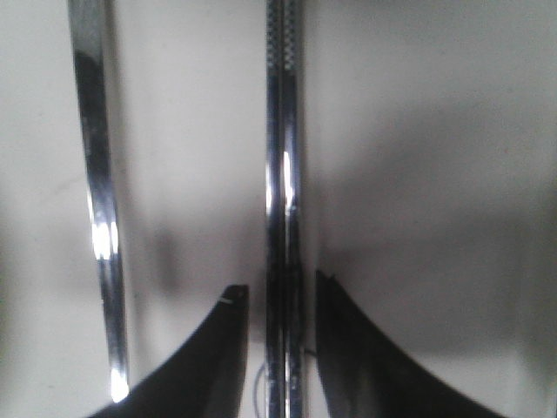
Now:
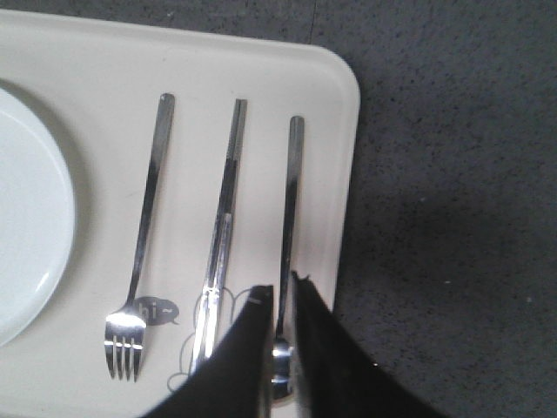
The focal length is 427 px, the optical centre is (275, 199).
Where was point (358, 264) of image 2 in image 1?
out of view
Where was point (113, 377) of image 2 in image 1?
out of view
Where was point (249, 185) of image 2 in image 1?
[334, 126]
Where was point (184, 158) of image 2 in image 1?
[169, 84]
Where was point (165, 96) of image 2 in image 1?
out of view
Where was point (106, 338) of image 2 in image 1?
out of view
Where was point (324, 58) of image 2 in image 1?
out of view
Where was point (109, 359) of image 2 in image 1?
out of view
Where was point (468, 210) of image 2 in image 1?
out of view
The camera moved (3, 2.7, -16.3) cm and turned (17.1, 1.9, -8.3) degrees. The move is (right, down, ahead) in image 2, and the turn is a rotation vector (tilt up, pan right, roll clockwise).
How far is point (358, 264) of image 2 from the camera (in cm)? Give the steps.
Same point in image 1: out of view, so can't triangulate
Depth ≈ 27.7 cm
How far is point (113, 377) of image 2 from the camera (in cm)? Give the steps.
Same point in image 1: out of view, so can't triangulate
Depth ≈ 27.3 cm
